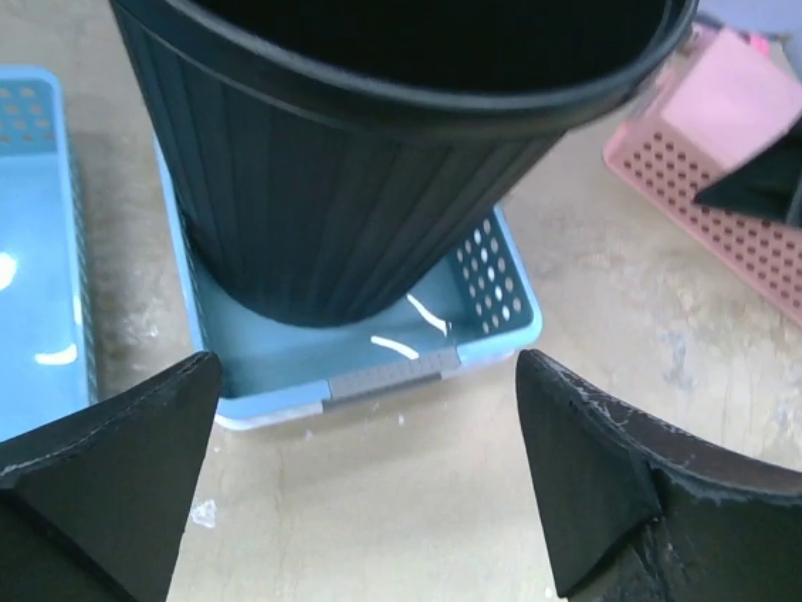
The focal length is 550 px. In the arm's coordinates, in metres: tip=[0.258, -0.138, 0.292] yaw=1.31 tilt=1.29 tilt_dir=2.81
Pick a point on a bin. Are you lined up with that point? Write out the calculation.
Bin: at (362, 152)
Spot straight below the gripper: (286, 472)
Offset right in the picture ≈ -0.004 m
Offset up in the picture ≈ 0.068 m
Picture right, in the arm's axes = (cos(yaw), sin(yaw)) = (cos(1.31), sin(1.31)) = (0.258, 0.966)
Picture up, in the arm's axes = (-sin(yaw), cos(yaw)) = (-0.966, 0.258)
Move = offset right * picture right + offset up * picture up = -0.004 * (0.258, 0.966) + 0.068 * (-0.966, 0.258) = (-0.067, 0.014) m
New position = tip + move = (0.258, -0.138) + (-0.067, 0.014) = (0.191, -0.124) m
Distance to move = sqrt((-0.067)^2 + 0.014^2) = 0.068 m
Lined up (within 0.02 m)? 0.068 >= 0.02, so no
